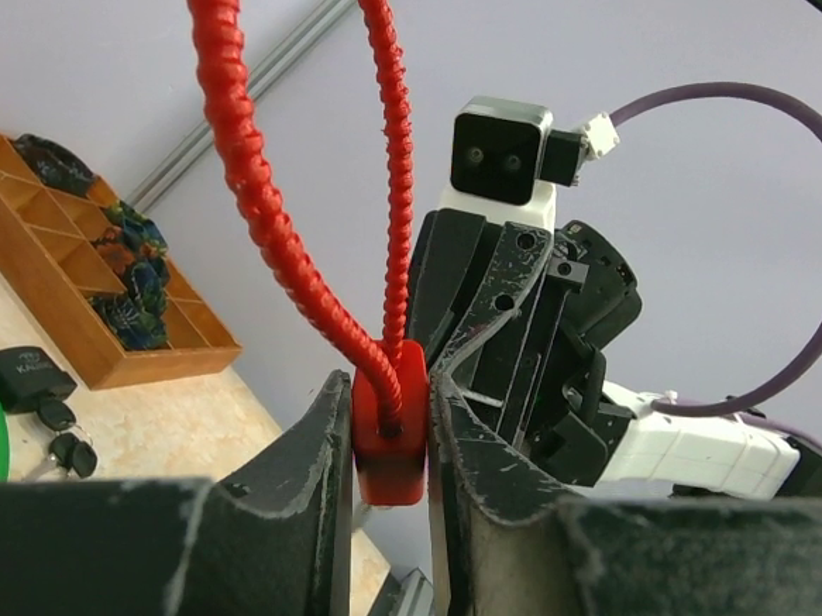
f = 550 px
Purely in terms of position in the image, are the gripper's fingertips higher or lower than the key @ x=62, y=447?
Higher
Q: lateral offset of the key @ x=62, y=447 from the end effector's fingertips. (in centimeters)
Left 25.7 centimeters
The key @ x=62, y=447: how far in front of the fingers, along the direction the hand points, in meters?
0.110 meters
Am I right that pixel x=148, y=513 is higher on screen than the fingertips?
No
